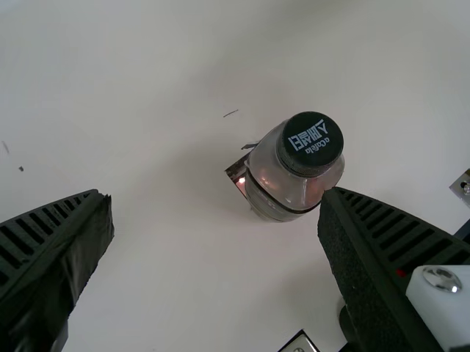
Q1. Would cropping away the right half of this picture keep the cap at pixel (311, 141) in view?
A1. no

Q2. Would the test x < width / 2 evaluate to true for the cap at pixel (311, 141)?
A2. no

